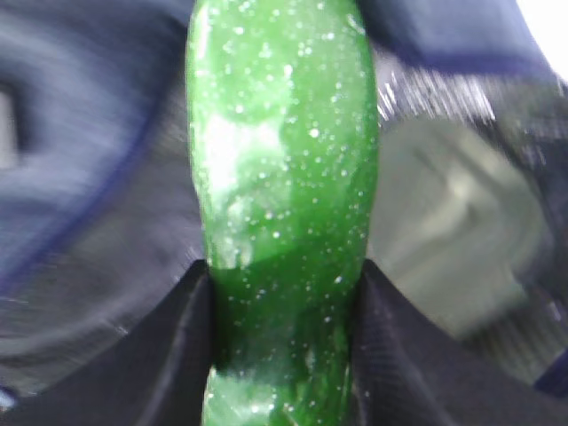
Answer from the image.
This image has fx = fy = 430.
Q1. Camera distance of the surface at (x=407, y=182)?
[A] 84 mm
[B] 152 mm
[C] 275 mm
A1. C

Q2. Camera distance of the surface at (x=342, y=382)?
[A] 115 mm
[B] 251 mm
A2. A

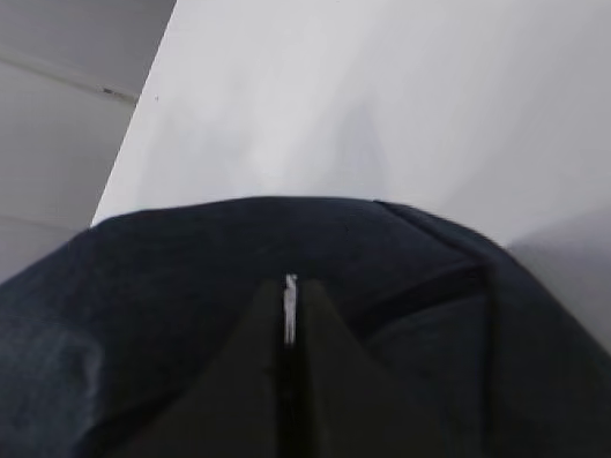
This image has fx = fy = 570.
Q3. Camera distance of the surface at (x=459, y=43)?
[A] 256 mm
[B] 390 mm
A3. A

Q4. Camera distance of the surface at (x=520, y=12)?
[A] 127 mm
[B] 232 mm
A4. B

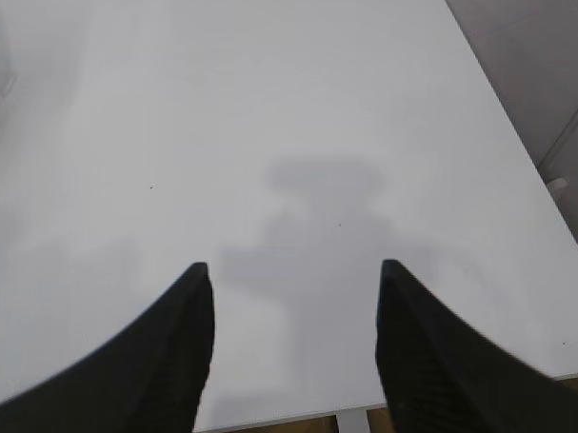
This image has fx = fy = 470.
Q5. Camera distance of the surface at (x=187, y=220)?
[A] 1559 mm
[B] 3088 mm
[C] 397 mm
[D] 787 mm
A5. C

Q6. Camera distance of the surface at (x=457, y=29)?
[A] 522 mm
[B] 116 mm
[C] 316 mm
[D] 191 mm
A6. A

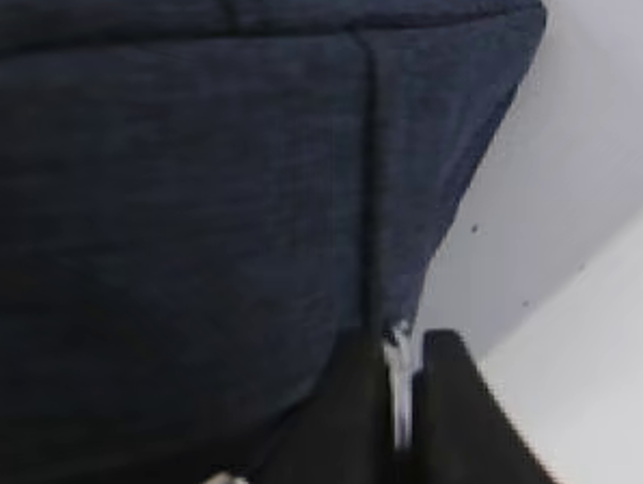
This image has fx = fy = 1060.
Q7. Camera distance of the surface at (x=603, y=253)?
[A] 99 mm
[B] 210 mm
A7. B

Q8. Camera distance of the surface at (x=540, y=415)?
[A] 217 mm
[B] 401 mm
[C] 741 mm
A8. A

